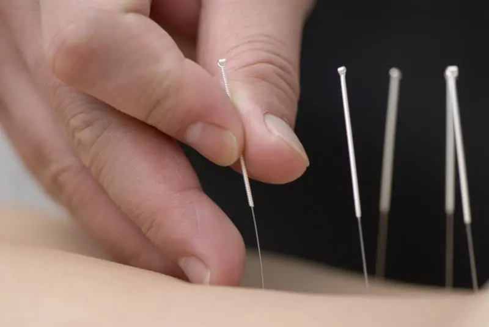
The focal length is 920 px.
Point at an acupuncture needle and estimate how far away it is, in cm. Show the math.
Position in the image: (243, 172)
Endpoints: (223, 58), (263, 287)
Size in the image = √((263 − 223)² + (287 − 58)²) = 232 px
Physical size ≈ 4.6 cm
Distance from the camera = focal length × physical size / size in the image = 920 × 4.6 / 232 = 18.2 cm
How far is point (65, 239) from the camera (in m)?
0.201
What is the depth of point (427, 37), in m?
0.232
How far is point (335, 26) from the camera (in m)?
0.241
